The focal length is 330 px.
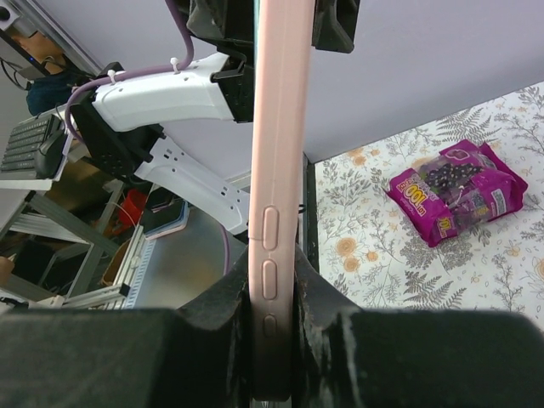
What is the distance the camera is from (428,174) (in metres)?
0.534

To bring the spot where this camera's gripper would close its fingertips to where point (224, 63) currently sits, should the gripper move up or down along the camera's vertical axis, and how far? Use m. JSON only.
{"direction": "up", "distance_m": 0.166}

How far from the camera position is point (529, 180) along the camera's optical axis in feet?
1.715

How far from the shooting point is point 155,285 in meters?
0.833

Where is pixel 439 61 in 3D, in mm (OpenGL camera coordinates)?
(332, 295, -665)

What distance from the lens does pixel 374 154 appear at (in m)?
0.732

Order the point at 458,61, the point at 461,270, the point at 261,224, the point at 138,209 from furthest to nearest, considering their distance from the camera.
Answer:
the point at 138,209 → the point at 458,61 → the point at 461,270 → the point at 261,224

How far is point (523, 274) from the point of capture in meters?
0.450

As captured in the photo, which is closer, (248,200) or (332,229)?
(248,200)

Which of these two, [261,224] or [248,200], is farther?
[248,200]

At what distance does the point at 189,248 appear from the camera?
0.852 meters

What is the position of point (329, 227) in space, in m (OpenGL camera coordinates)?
(0.108, -0.040, -0.670)

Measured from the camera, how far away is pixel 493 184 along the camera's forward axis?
47.2cm

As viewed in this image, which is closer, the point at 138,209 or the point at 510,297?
the point at 510,297

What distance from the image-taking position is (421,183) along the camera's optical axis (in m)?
0.533

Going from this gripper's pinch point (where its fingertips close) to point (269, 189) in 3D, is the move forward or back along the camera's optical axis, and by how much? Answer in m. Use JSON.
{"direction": "back", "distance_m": 0.070}

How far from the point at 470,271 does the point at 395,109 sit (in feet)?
1.366

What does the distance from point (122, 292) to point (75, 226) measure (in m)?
1.628

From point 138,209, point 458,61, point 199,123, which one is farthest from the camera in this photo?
point 138,209

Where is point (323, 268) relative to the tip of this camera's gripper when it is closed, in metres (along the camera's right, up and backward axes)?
(0.091, -0.093, -0.472)

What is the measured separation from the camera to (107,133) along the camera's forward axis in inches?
16.39

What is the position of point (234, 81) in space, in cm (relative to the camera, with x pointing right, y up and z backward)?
(-4.0, 12.2, -32.1)

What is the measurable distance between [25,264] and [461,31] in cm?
279.3

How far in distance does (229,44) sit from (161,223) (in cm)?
71.3

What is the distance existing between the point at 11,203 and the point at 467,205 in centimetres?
232.3

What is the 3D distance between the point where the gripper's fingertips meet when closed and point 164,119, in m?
0.306

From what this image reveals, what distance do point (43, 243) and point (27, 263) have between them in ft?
0.656
